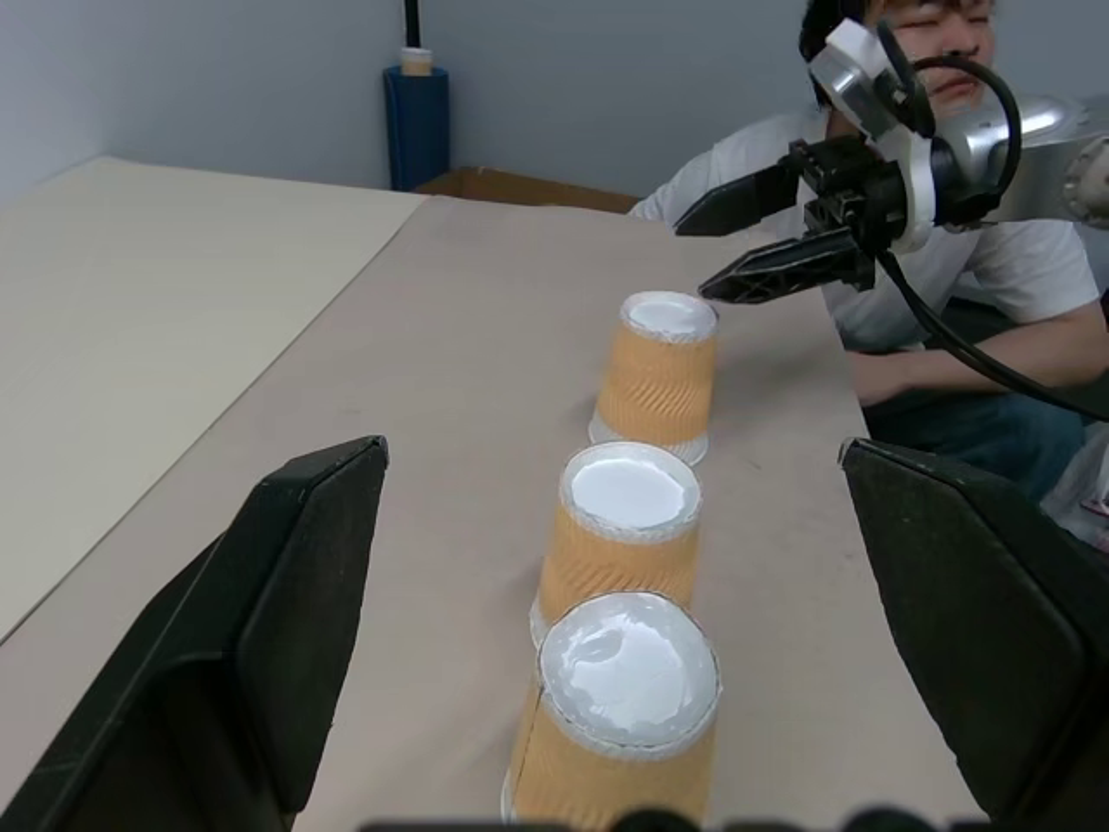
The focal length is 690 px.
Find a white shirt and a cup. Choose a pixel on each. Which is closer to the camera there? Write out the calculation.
White shirt: pixel (1030, 264), depth ≈ 81.0 cm
Cup: pixel (655, 394), depth ≈ 36.3 cm
Comparison: 36.3 < 81.0
Closer to the camera: cup
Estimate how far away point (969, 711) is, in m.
0.073
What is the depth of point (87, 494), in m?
0.343
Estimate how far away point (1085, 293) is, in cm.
81.2
